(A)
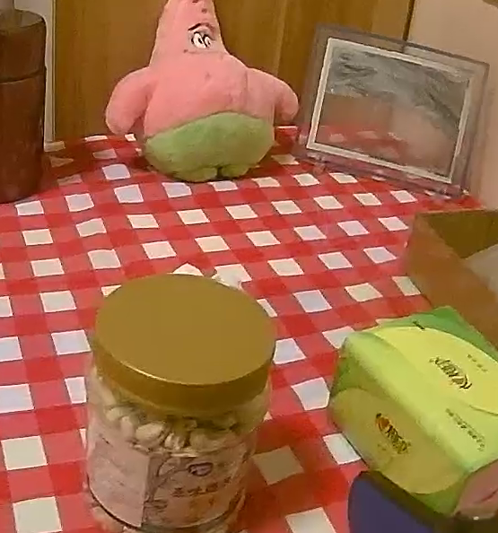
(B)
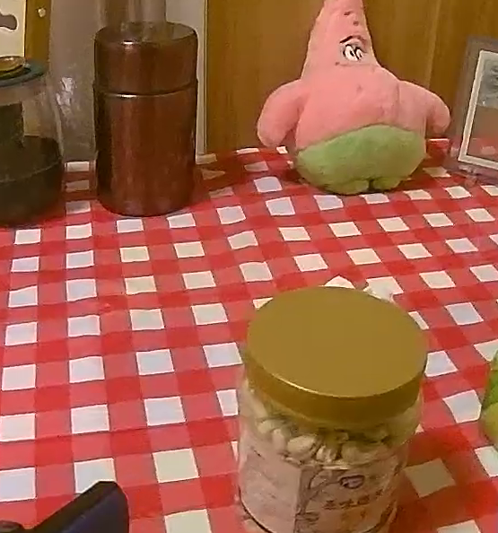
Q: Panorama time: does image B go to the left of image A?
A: yes
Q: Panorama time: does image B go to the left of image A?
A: yes
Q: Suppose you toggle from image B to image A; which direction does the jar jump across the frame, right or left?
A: left
